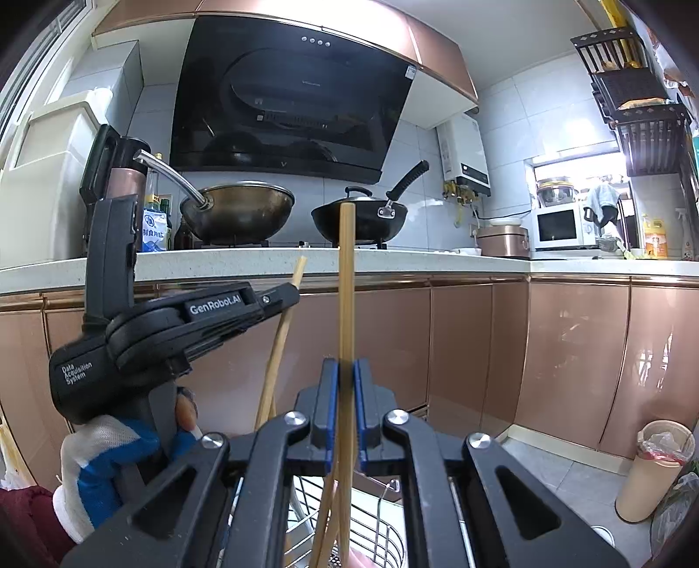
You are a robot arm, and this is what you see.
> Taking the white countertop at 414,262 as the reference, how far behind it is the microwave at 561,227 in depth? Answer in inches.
20.1 inches
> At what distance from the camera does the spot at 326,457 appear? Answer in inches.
2.6 inches
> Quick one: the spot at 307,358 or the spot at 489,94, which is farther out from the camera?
the spot at 489,94
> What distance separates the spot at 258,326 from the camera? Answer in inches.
16.7 inches
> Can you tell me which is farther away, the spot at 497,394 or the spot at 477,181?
the spot at 477,181
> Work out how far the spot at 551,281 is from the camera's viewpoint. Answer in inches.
30.8 inches
